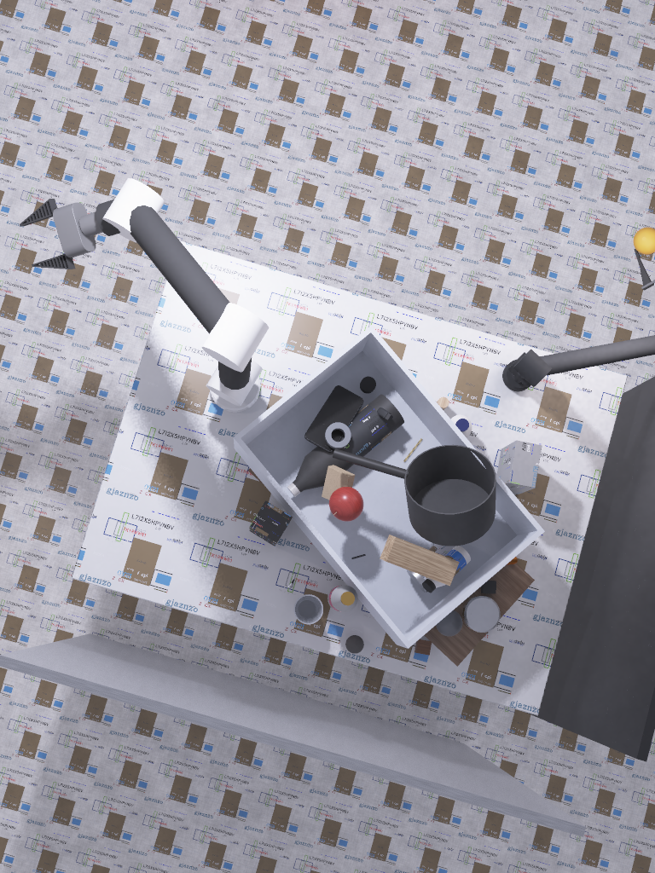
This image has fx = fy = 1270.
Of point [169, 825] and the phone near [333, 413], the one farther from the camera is point [169, 825].
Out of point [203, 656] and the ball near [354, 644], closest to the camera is the ball near [354, 644].
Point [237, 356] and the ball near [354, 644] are 0.87 metres apart.
